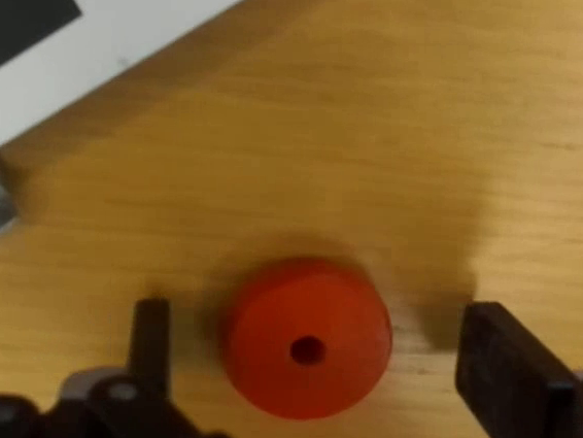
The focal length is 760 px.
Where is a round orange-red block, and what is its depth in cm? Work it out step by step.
Pixel: (306, 314)
Endpoints: (219, 338), (391, 338)
Size in pixels = 391 - 219 = 172 px
Actual size: about 3.6 cm
Depth = focal length * actual size / size in pixels = 760 * 3.6 / 172 = 15.9 cm
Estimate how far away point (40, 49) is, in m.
0.124
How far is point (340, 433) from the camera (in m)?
0.182
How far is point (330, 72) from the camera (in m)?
0.147
